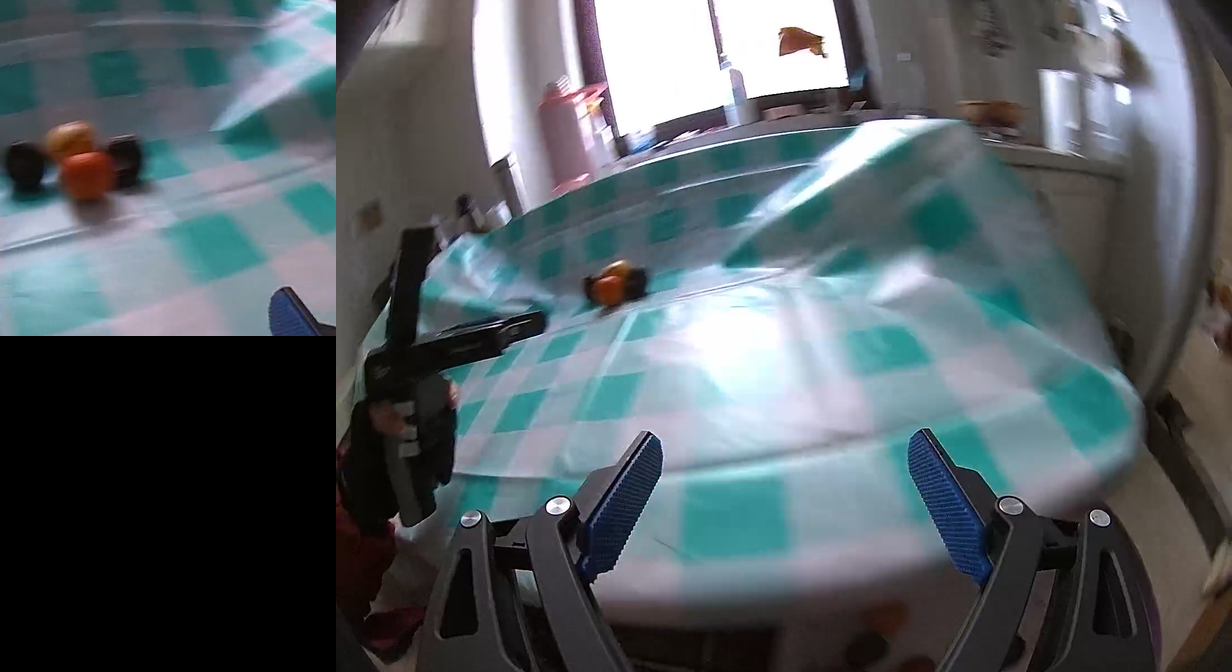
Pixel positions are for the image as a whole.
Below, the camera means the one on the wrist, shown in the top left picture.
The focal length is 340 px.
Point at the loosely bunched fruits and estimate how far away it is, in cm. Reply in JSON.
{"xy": [74, 160], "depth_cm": 24.7}
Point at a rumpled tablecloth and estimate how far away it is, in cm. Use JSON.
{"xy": [191, 221], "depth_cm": 24.8}
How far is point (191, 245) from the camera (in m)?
0.23
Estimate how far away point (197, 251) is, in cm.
22.3
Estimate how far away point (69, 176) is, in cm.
24.6
